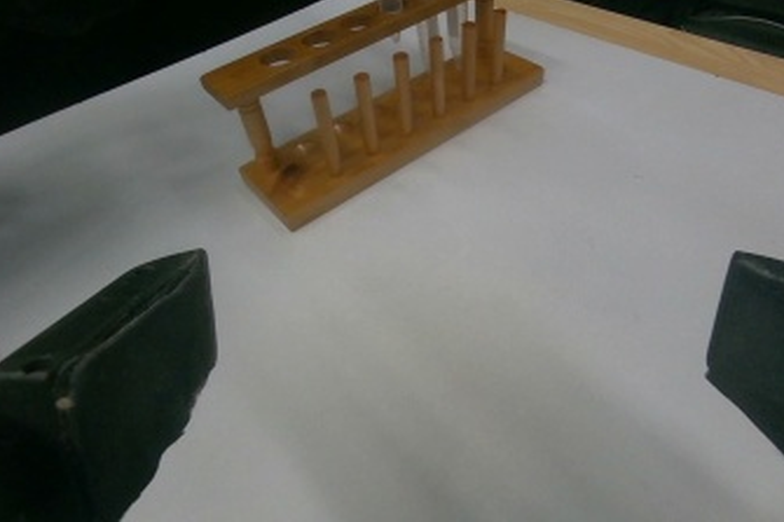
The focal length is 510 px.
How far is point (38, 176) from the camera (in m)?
0.388
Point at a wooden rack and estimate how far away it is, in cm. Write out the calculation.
Position in the image: (305, 176)
Edges: (253, 149), (505, 41)
Apparent size = √((505 - 253)² + (149 - 41)²) = 274 px
Actual size ≈ 19.4 cm
Distance = focal length · actual size / apparent size = 510 · 19.4 / 274 = 36.1 cm
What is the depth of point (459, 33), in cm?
38.1
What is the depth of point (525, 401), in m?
0.233
